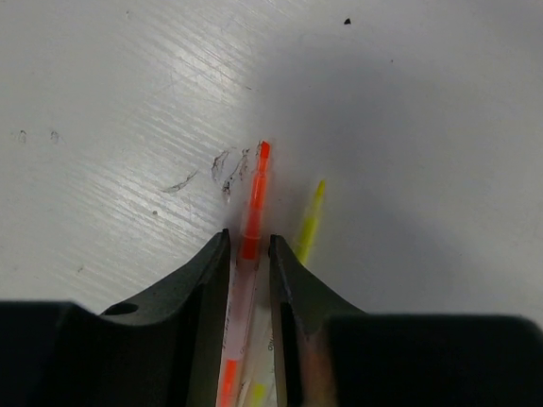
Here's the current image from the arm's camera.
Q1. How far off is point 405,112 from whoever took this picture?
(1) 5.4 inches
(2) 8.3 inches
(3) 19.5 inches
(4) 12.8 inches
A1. (1) 5.4 inches

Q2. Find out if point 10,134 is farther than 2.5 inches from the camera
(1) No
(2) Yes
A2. (2) Yes

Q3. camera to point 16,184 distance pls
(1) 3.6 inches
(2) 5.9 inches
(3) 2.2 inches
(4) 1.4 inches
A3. (2) 5.9 inches

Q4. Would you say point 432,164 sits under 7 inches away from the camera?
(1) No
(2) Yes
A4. (2) Yes

